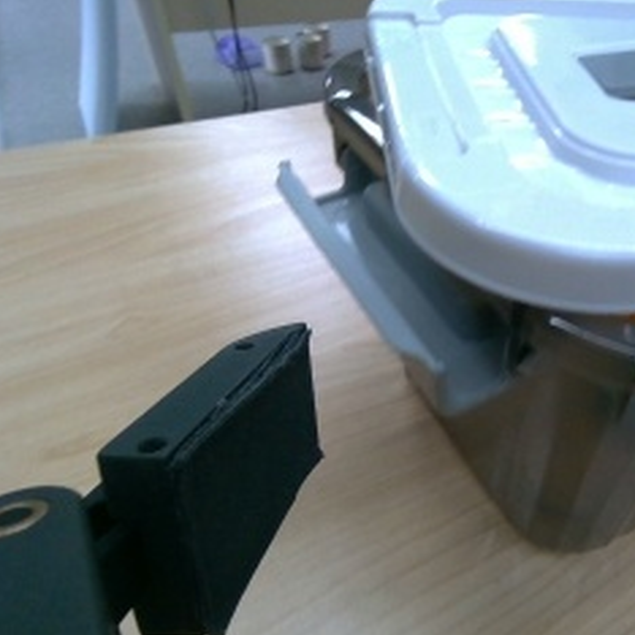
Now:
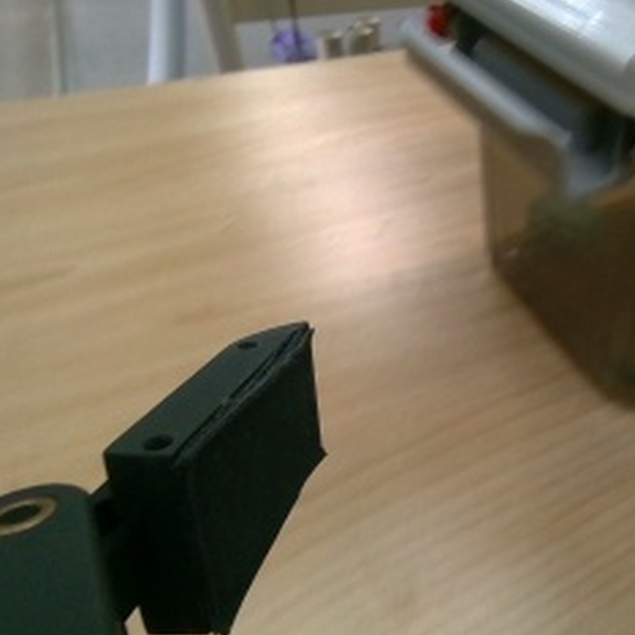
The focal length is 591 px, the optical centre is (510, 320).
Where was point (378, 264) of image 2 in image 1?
hidden
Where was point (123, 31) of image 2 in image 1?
[54, 30]
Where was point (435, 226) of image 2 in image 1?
[352, 324]
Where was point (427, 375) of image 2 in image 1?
[330, 514]
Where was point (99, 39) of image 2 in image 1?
[26, 38]
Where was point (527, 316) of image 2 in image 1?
[442, 435]
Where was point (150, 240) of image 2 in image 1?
[33, 347]
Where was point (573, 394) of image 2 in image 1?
[485, 532]
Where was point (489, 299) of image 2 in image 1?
[403, 415]
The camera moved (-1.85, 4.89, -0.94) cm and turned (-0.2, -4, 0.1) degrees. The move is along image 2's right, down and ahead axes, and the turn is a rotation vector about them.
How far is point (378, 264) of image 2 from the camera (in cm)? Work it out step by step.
In image 1: hidden, so can't triangulate
Depth ≈ 27.5 cm
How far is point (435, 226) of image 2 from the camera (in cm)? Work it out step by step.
In image 1: (352, 324)
Lens distortion: small
Without the rotation = (352, 324) rotated by (0.2, 4, -0.1) degrees = (395, 322)
Shift in y = 322 - 226 = 96 px
Pixels from centre = 322 - 320 = 2 px
Depth = (focal length × move down - pixels from centre × move ahead) / shift = (591 × 4.89 - 2 × (-0.94)) / 96 = (2889.99 - (-1.88)) / 96 = 2891.87 / 96 = 30.1 cm
